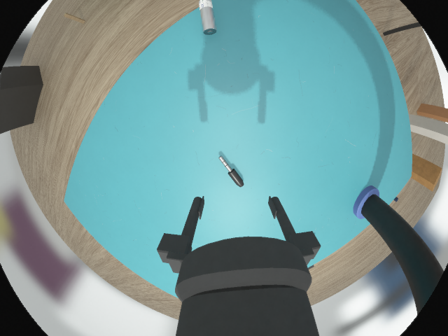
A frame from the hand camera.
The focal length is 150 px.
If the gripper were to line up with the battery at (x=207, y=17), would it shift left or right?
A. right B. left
B
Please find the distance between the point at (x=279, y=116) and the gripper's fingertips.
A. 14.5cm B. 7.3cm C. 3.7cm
A
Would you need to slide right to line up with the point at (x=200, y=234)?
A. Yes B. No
B
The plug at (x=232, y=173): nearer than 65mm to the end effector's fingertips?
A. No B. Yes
A
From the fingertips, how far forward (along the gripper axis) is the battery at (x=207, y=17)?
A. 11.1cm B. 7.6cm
B
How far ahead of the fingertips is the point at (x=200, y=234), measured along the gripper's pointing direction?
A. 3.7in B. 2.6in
A
